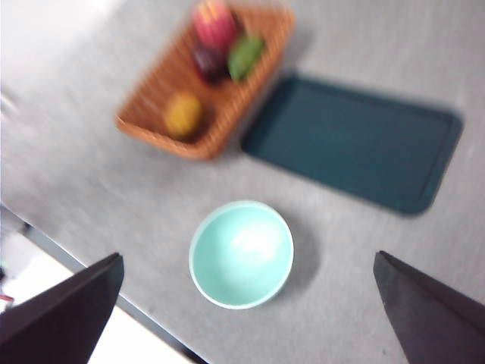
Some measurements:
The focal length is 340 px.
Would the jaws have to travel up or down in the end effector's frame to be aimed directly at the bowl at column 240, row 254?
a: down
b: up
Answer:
a
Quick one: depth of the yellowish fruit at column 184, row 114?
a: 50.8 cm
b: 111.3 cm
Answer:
a
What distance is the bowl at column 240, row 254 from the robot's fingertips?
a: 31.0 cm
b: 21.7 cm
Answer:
a
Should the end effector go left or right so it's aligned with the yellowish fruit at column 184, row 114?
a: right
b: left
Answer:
b
